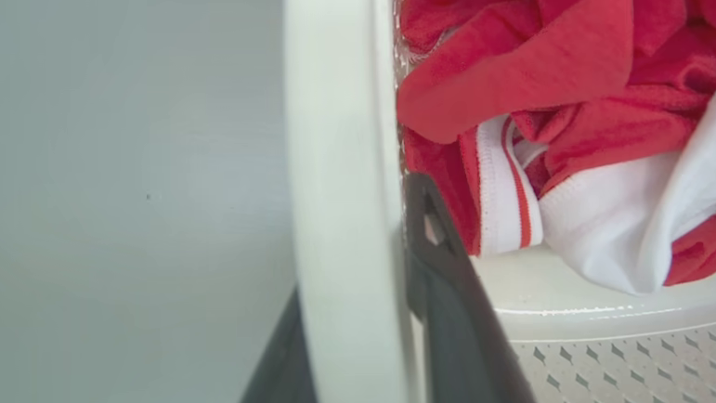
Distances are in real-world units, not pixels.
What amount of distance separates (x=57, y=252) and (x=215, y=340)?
10.0 cm

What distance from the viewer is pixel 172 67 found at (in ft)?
0.790

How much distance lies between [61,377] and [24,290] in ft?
0.167

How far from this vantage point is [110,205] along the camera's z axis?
24.7 centimetres

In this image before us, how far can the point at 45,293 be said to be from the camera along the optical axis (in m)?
0.249

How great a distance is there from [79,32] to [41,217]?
0.332ft

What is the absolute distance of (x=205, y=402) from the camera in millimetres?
235

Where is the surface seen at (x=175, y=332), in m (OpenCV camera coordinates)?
(-0.094, 0.068, 0.243)

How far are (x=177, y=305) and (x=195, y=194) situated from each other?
0.058 meters

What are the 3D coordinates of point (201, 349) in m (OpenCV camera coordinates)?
(-0.080, 0.076, 0.240)

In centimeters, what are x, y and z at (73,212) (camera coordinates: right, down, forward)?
(-15.2, 0.6, 24.7)

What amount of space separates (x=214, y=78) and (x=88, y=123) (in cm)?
7.0

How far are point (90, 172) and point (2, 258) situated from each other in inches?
2.64

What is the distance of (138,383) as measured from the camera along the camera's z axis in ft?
0.791

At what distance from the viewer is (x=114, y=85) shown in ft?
0.790

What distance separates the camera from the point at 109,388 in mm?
241

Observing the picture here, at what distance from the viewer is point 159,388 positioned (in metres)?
0.240

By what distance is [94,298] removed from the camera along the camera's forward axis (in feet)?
0.816
